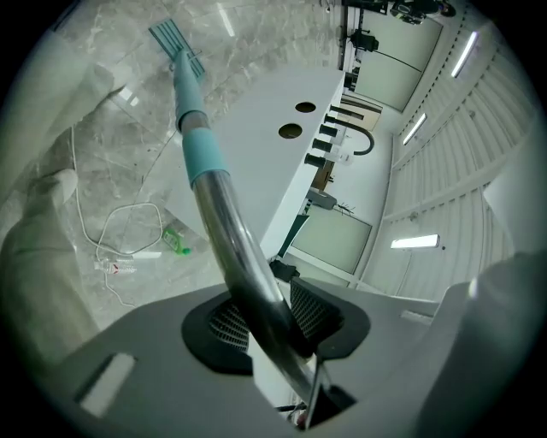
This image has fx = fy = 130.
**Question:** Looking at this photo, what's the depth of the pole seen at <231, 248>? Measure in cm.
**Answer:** 8.5cm

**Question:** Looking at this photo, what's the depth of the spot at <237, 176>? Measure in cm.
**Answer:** 50.9cm

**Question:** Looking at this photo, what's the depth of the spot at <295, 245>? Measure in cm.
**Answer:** 364.8cm

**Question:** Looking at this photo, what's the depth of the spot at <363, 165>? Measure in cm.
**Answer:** 361.9cm

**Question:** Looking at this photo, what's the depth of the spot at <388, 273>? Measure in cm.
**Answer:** 237.0cm

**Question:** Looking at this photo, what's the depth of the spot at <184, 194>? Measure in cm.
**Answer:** 54.3cm

